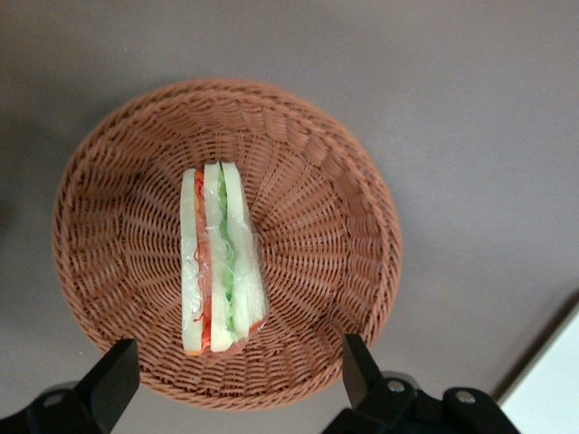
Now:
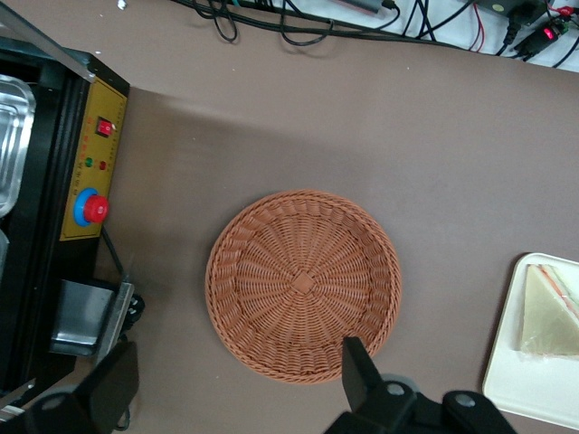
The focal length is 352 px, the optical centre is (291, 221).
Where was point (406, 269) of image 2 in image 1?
[407, 265]
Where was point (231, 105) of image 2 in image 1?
out of view
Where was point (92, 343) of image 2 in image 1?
out of view
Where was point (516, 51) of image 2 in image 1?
out of view
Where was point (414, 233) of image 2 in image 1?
[439, 212]
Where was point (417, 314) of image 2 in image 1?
[402, 333]
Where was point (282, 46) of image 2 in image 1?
out of view
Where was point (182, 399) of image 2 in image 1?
[22, 371]
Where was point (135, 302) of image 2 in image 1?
out of view
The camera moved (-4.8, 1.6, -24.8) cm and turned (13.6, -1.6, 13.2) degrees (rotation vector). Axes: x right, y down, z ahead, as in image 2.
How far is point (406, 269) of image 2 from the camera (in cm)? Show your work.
Same point in image 1: (407, 265)
Lens distortion: small
Without the rotation = (407, 265) rotated by (-13.6, 1.6, -13.2) degrees = (442, 323)
Shift in y = 323 - 269 = 54 px
Pixels from centre = 323 - 221 = 102 px
Depth = (focal length · move down - pixels from centre · move ahead) / shift = (352 · 1.6 - 102 · (-24.8)) / 54 = (563.2 - (-2529.6)) / 54 = 3092.8 / 54 = 57.3 cm
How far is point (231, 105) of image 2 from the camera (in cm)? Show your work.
Same point in image 1: out of view, so can't triangulate
Estimated depth ≈ 57.8 cm
